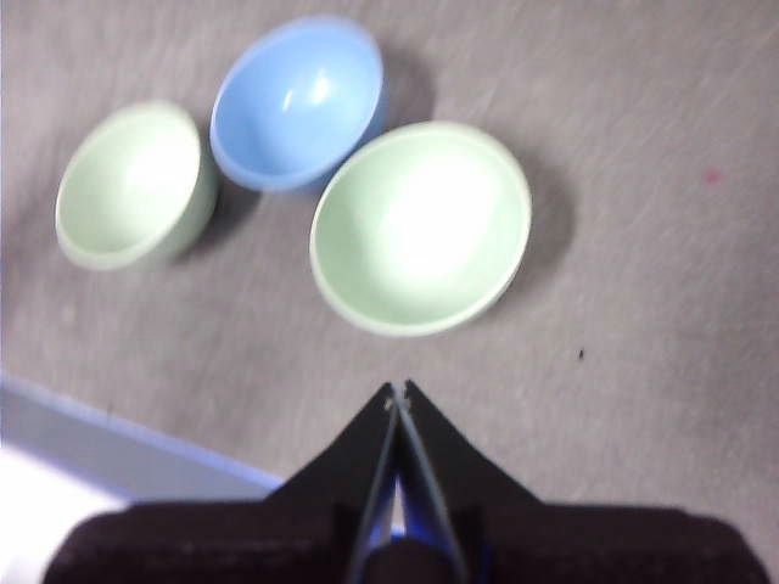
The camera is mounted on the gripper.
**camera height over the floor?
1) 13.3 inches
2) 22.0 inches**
1)

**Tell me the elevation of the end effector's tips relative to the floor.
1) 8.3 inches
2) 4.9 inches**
1)

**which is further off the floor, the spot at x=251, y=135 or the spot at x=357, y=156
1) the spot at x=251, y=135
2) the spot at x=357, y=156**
2)

